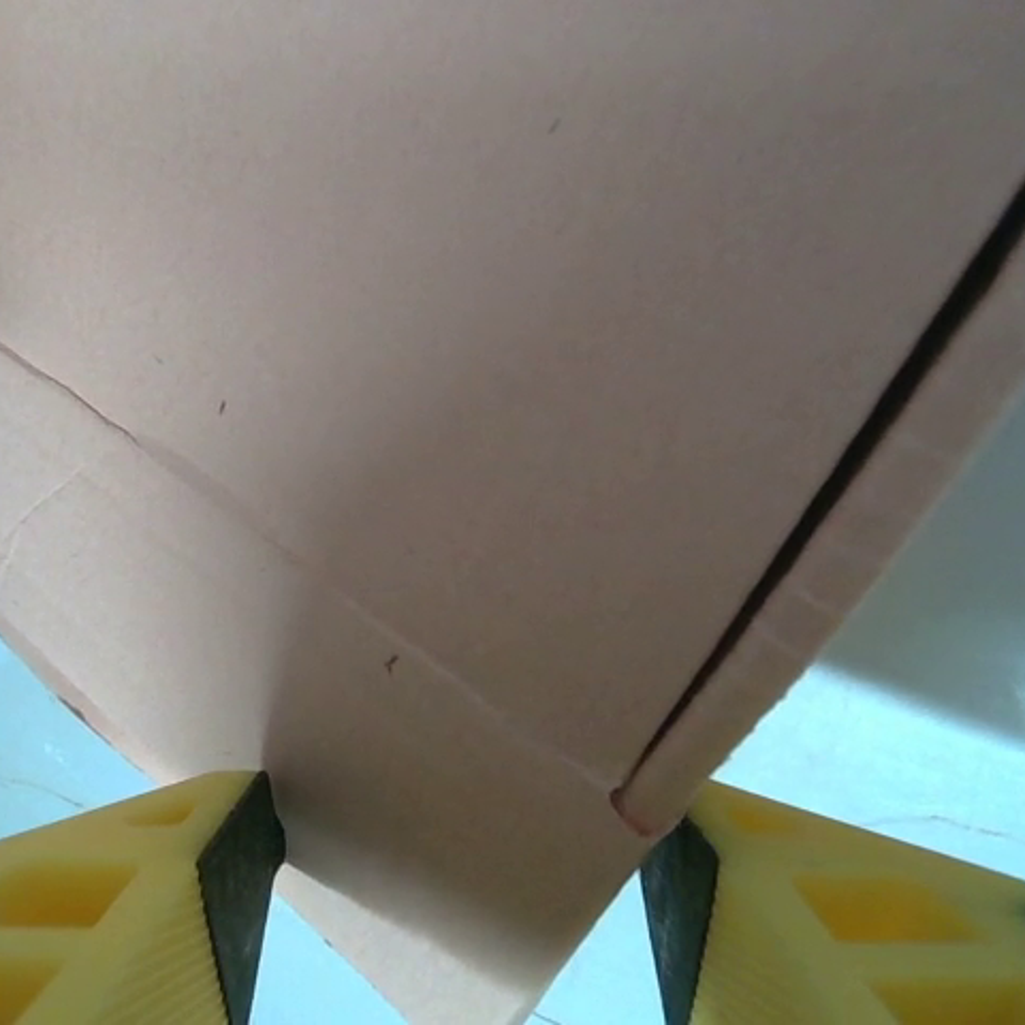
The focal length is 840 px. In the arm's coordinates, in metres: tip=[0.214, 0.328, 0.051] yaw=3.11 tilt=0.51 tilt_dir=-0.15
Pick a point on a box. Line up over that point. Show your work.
Box: pixel (408, 385)
Where the gripper would land: (458, 812)
Error right in the picture ≈ -0.004 m
Error up in the picture ≈ 0.050 m
Picture right, in the arm's axes = (cos(yaw), sin(yaw)) = (cos(3.11), sin(3.11)) = (-1.000, 0.032)
Picture up, in the arm's axes = (-sin(yaw), cos(yaw)) = (-0.032, -1.000)
Move = error right × picture right + error up × picture up = -0.004 × (-1.000, 0.032) + 0.050 × (-0.032, -1.000) = (0.002, -0.050) m
Target = tip + move = (0.214, 0.328) + (0.002, -0.050) = (0.216, 0.278) m
Length of the move = √(0.002² + (-0.050)²) = 0.050 m
Already lined up (within 0.02 m)? 0.050 ≥ 0.02, so no
